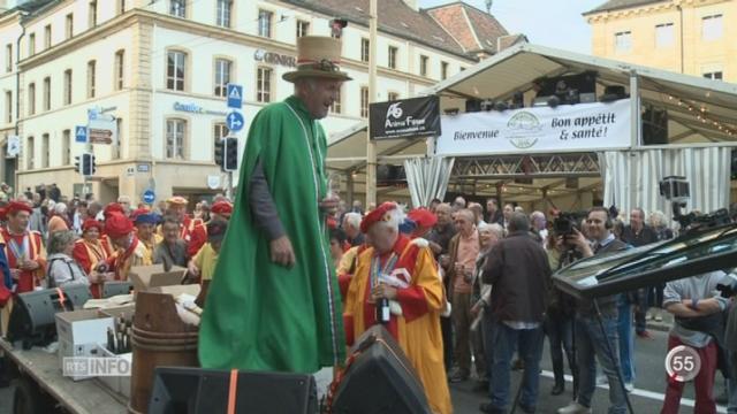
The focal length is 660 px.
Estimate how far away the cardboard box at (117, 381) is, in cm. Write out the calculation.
Opposite edges: (126, 352), (124, 398)
True size ≈ 25.7 cm
Apparent size = sqrt((126 - 124)^2 + (398 - 352)^2) = 46 px
Distance = focal length * true size / apparent size = 660 * 25.7 / 46 = 368.7 cm
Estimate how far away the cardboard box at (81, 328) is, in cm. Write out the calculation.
Opposite edges: (56, 325), (113, 325)
True size ≈ 35.4 cm
Apparent size = 113 - 56 = 57 px
Distance = focal length * true size / apparent size = 660 * 35.4 / 57 = 409.9 cm
